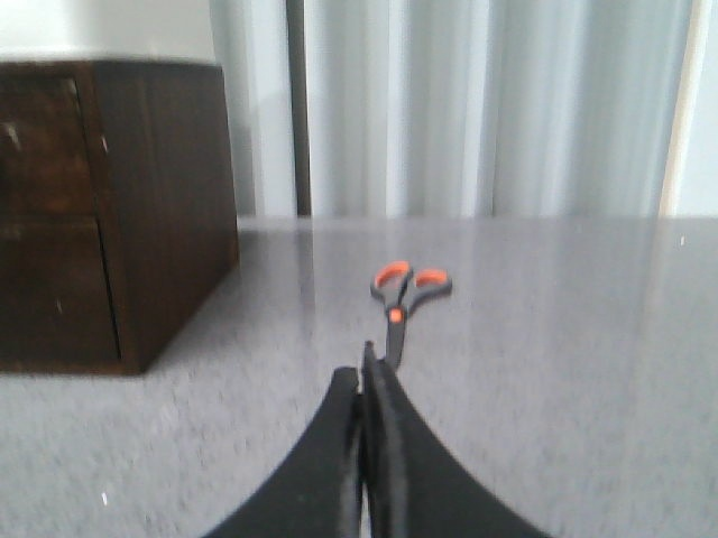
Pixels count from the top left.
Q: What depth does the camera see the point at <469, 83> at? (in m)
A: about 0.745 metres
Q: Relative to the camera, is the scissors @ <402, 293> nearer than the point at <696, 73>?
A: yes
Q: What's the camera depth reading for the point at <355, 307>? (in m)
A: about 0.510 metres
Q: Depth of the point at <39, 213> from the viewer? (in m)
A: about 0.354 metres
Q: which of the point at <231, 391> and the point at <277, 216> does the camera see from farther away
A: the point at <277, 216>
